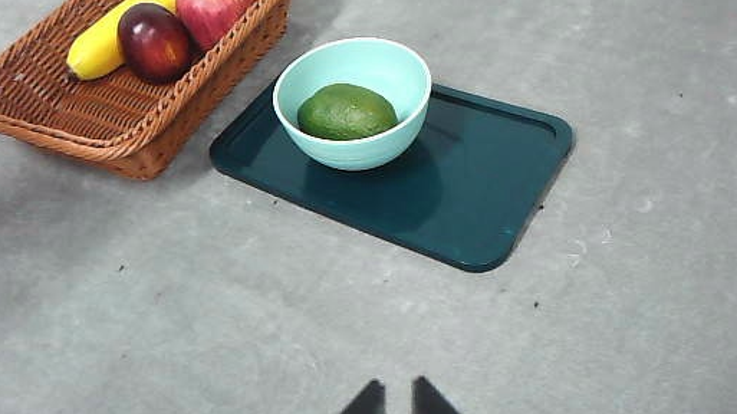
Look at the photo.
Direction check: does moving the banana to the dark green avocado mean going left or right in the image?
right
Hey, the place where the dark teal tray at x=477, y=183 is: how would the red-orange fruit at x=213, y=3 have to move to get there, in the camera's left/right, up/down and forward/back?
right 22.0 cm, down 16.1 cm, back 6.6 cm
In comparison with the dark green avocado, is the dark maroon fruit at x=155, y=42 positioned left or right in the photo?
left
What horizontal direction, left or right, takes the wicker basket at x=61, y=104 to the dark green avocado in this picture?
right
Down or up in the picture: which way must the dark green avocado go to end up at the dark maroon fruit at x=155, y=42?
up
